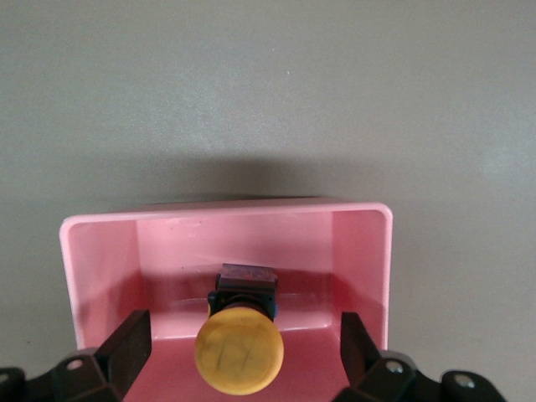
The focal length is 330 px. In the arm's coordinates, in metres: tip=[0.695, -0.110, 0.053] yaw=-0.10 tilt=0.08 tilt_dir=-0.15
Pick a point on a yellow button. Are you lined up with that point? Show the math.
Yellow button: pixel (239, 349)
Spot straight below the gripper: (248, 320)
Error right in the image ≈ -0.005 m
Error up in the image ≈ 0.000 m
Image right, in the arm's axes = (cos(yaw), sin(yaw)) = (cos(-0.10), sin(-0.10)) = (0.995, -0.100)
Image up, in the arm's axes = (-sin(yaw), cos(yaw)) = (0.100, 0.995)
Move = error right × image right + error up × image up = -0.005 × (0.995, -0.100) + 0.000 × (0.100, 0.995) = (-0.005, 0.001) m
Target = tip + move = (0.695, -0.110) + (-0.005, 0.001) = (0.690, -0.109) m
Distance to move = √((-0.005)² + 0.001²) = 0.005 m
Lined up (within 0.02 m)? 0.005 < 0.02, so yes
